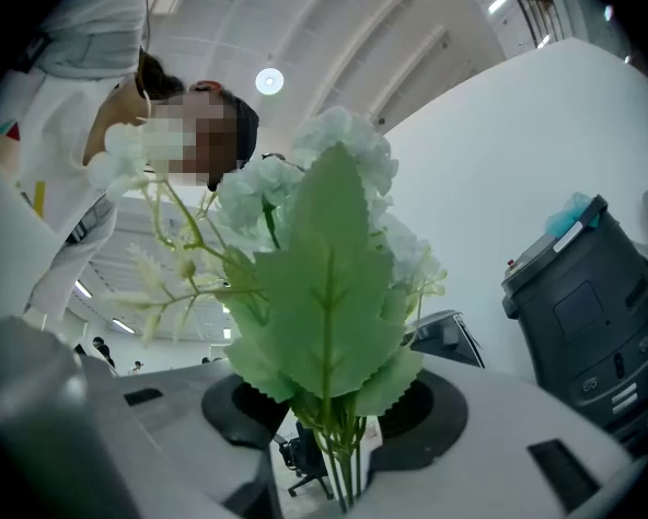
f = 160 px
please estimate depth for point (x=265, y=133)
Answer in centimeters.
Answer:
Roughly 354.3 centimeters.
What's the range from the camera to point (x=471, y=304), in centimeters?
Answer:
Roughly 93.4 centimeters from the viewpoint.
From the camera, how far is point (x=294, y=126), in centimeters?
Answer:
About 367.4 centimeters.
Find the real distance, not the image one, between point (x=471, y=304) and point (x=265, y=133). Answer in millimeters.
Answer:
They're about 5115 millimeters apart.
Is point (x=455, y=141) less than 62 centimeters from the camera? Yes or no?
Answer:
No.
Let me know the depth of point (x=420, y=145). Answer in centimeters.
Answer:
143.5 centimeters, roughly.
